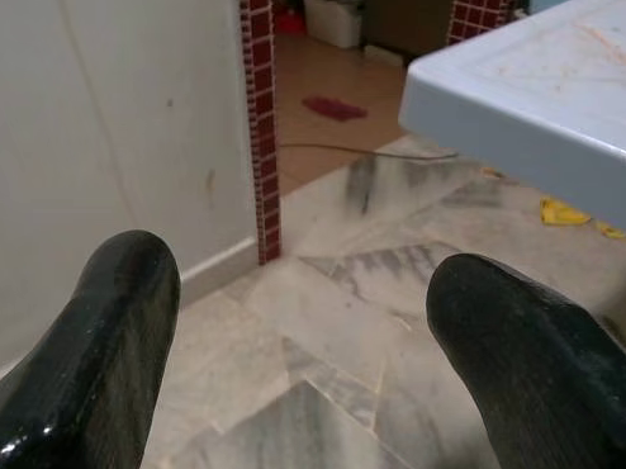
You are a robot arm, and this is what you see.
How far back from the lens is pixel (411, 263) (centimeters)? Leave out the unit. 129.5
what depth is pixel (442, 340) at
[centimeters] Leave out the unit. 10.9
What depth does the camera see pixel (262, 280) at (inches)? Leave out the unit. 48.7
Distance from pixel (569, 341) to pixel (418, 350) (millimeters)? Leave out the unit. 1055
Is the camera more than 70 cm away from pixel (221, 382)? Yes.
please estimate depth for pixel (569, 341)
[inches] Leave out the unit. 2.9
